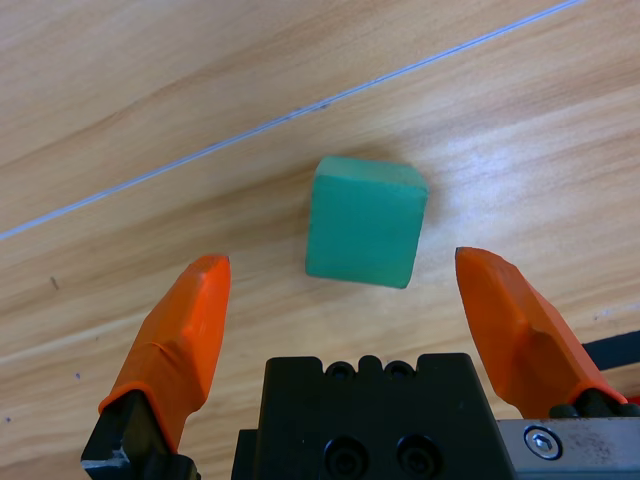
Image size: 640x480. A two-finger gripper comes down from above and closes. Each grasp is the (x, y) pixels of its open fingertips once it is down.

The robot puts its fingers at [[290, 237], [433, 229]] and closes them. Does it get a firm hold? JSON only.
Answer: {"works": true}

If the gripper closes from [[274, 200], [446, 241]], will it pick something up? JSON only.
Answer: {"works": true}

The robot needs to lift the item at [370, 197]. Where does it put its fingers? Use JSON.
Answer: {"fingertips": [[290, 201], [435, 218]]}

